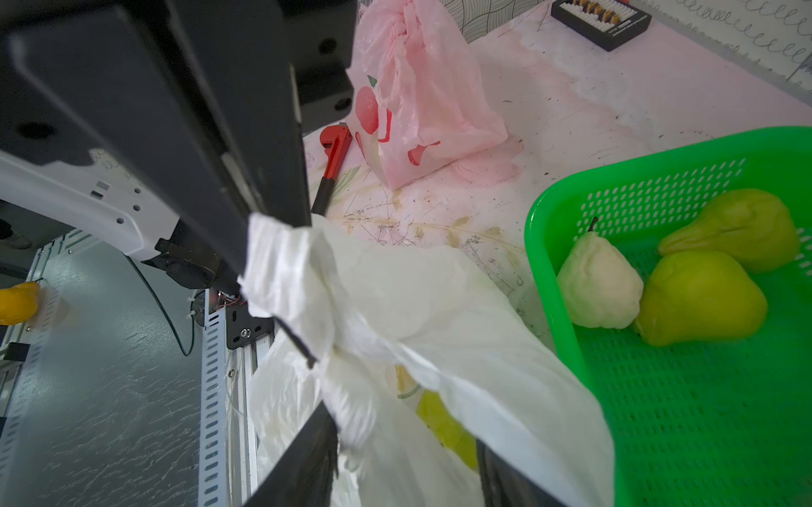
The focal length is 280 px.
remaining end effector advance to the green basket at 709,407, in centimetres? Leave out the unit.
10
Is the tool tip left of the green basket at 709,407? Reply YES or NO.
YES.
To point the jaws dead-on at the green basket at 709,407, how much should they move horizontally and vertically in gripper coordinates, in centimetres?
right: 27; down: 14
